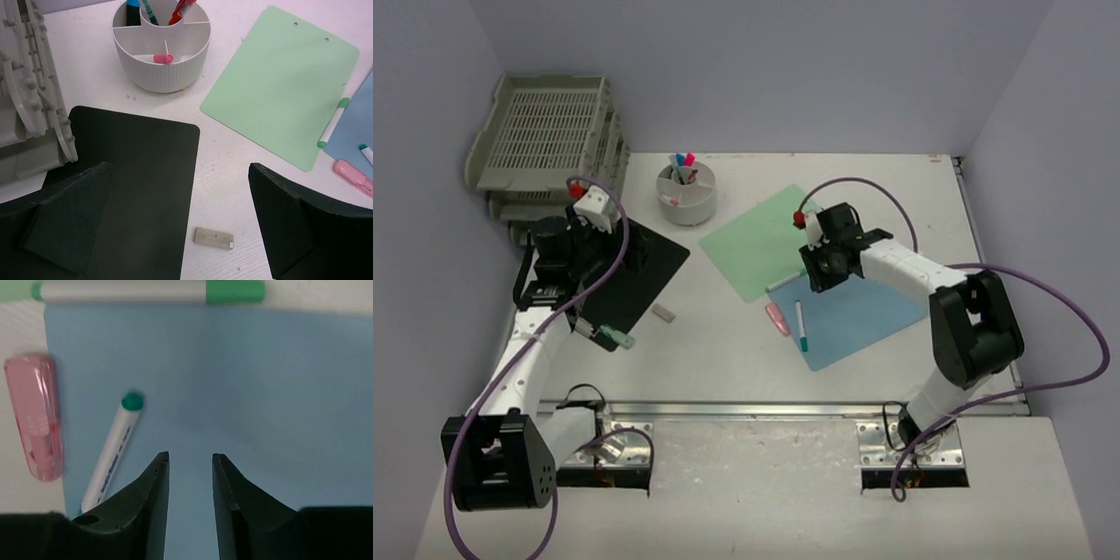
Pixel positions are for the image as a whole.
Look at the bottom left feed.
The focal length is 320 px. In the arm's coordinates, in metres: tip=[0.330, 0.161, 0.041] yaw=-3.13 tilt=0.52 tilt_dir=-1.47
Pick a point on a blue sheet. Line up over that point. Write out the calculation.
Blue sheet: pixel (295, 393)
Spot straight below the gripper: (195, 421)
Gap right in the picture: about 0.060 m
Gap up in the picture: about 0.019 m
Picture right, in the arm's axes = (cos(yaw), sin(yaw)) = (cos(-3.13), sin(-3.13)) = (-1.000, -0.012)
Picture up, in the arm's axes = (-sin(yaw), cos(yaw)) = (0.012, -1.000)
Move = gap right * picture right + gap up * picture up = 0.060 * (-1.000, -0.012) + 0.019 * (0.012, -1.000) = (-0.060, -0.020) m
Goal = tip + move = (0.330, 0.161) + (-0.060, -0.020) = (0.270, 0.141) m
Distance to move = sqrt((-0.060)^2 + (-0.020)^2) = 0.063 m
Lined up before the move (within 0.02 m)? 0.063 >= 0.02, so no
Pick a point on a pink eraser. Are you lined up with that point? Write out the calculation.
Pink eraser: pixel (34, 415)
Spot straight below the gripper: (195, 421)
Gap right in the picture: about -0.097 m
Gap up in the picture: about 0.007 m
Picture right, in the arm's axes = (cos(yaw), sin(yaw)) = (cos(-3.13), sin(-3.13)) = (-1.000, -0.012)
Picture up, in the arm's axes = (-sin(yaw), cos(yaw)) = (0.012, -1.000)
Move = gap right * picture right + gap up * picture up = -0.097 * (-1.000, -0.012) + 0.007 * (0.012, -1.000) = (0.097, -0.006) m
Goal = tip + move = (0.330, 0.161) + (0.097, -0.006) = (0.427, 0.155) m
Distance to move = sqrt(0.097^2 + (-0.006)^2) = 0.097 m
Lined up (within 0.02 m)? 0.097 >= 0.02, so no
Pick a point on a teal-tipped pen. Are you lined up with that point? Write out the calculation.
Teal-tipped pen: pixel (111, 449)
Spot straight below the gripper: (195, 421)
Gap right in the picture: about -0.055 m
Gap up in the picture: about -0.020 m
Picture right, in the arm's axes = (cos(yaw), sin(yaw)) = (cos(-3.13), sin(-3.13)) = (-1.000, -0.012)
Picture up, in the arm's axes = (-sin(yaw), cos(yaw)) = (0.012, -1.000)
Move = gap right * picture right + gap up * picture up = -0.055 * (-1.000, -0.012) + (-0.020) * (0.012, -1.000) = (0.055, 0.021) m
Goal = tip + move = (0.330, 0.161) + (0.055, 0.021) = (0.385, 0.182) m
Distance to move = sqrt(0.055^2 + 0.021^2) = 0.059 m
Lined up (within 0.02 m)? 0.059 >= 0.02, so no
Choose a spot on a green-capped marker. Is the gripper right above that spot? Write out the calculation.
Green-capped marker: pixel (150, 291)
Spot straight below the gripper: (195, 421)
Gap right in the picture: about -0.023 m
Gap up in the picture: about 0.077 m
Picture right, in the arm's axes = (cos(yaw), sin(yaw)) = (cos(-3.13), sin(-3.13)) = (-1.000, -0.012)
Picture up, in the arm's axes = (-sin(yaw), cos(yaw)) = (0.012, -1.000)
Move = gap right * picture right + gap up * picture up = -0.023 * (-1.000, -0.012) + 0.077 * (0.012, -1.000) = (0.024, -0.077) m
Goal = tip + move = (0.330, 0.161) + (0.024, -0.077) = (0.354, 0.084) m
Distance to move = sqrt(0.024^2 + (-0.077)^2) = 0.081 m
Lined up (within 0.02 m)? 0.081 >= 0.02, so no
